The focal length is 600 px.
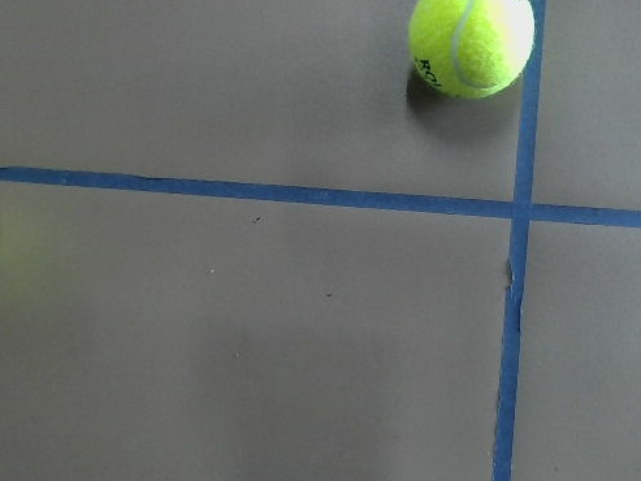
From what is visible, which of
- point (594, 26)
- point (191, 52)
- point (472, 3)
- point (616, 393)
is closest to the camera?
point (472, 3)

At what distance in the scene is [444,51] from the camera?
0.312 m

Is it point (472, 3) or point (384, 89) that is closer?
point (472, 3)

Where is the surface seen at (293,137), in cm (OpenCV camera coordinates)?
(-1.7, -6.4, 37.7)

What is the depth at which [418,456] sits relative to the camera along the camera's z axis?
1.133ft

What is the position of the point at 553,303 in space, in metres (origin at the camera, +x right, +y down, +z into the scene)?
(0.135, 0.037, 0.343)

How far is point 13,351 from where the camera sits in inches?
15.40

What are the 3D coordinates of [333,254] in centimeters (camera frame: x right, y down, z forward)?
(0.8, 0.8, 36.6)

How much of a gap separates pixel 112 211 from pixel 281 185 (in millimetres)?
110

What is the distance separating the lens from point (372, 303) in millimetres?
359

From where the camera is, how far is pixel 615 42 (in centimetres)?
35.2

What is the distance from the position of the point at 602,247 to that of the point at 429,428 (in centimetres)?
14.6

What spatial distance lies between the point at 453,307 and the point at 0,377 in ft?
0.945

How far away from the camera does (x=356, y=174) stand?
1.210 feet

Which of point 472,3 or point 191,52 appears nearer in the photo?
point 472,3

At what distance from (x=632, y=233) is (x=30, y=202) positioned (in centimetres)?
37.4

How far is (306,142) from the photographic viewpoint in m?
0.376

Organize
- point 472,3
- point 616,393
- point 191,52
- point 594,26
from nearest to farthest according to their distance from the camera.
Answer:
1. point 472,3
2. point 616,393
3. point 594,26
4. point 191,52

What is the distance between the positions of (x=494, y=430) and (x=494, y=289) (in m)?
0.082

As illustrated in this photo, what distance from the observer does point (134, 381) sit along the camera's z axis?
1.235 ft

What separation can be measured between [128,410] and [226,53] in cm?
23.2

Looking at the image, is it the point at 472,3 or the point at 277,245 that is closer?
the point at 472,3

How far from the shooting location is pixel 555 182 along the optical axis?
1.146 feet
